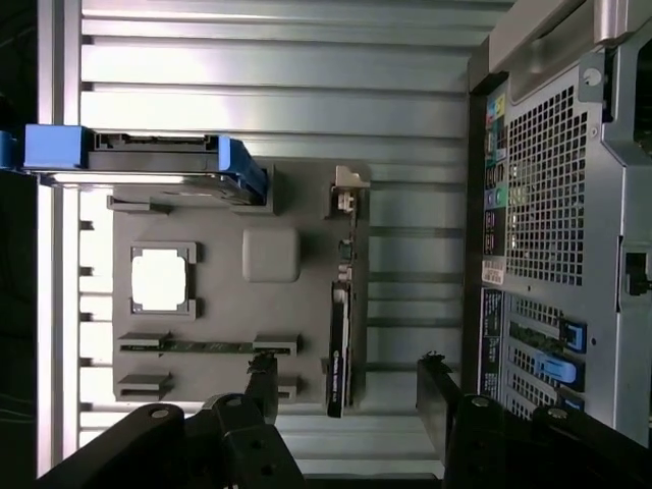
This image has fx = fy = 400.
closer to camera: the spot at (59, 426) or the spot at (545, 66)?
spot at (545, 66)
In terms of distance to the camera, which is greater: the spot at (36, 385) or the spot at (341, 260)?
spot at (36, 385)
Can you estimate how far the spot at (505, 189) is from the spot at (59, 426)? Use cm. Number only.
42.4
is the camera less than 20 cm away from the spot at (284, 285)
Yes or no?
No.
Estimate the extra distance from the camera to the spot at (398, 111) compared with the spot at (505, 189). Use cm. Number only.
5.0
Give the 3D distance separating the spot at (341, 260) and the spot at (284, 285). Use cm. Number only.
8.5
